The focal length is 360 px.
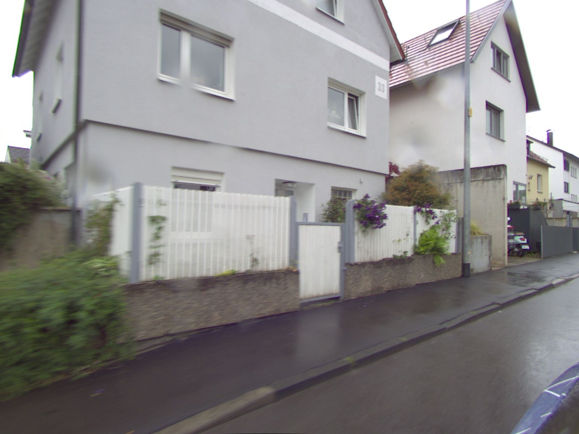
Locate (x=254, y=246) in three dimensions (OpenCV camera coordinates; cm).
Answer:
(-46, 37, 473)

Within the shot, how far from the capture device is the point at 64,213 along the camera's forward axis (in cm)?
552

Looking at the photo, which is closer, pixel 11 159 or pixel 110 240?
pixel 110 240

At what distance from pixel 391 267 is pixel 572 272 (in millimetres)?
6390

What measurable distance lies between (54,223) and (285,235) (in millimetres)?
3612

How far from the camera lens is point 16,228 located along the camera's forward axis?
199 inches

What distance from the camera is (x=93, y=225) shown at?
4.34 m

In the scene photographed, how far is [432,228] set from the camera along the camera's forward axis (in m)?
7.72

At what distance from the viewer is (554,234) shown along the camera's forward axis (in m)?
13.9

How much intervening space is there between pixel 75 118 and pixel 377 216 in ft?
16.8

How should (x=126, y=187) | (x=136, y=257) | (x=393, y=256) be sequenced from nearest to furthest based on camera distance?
(x=136, y=257) < (x=126, y=187) < (x=393, y=256)

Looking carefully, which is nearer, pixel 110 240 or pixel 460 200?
pixel 110 240

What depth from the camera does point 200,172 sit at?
678 cm

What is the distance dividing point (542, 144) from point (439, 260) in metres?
37.3

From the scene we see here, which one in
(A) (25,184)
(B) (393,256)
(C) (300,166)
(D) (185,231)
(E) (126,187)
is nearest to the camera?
(D) (185,231)

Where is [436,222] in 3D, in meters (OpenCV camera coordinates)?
(3.14, 0.11, 7.89)

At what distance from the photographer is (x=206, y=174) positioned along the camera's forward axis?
22.6 ft

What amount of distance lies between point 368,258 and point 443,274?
260 cm

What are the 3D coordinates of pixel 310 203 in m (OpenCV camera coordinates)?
(0.49, -0.31, 8.83)

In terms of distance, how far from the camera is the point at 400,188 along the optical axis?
392 inches

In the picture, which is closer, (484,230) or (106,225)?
(106,225)

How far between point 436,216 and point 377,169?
2.75 meters

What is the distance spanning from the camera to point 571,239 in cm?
1527
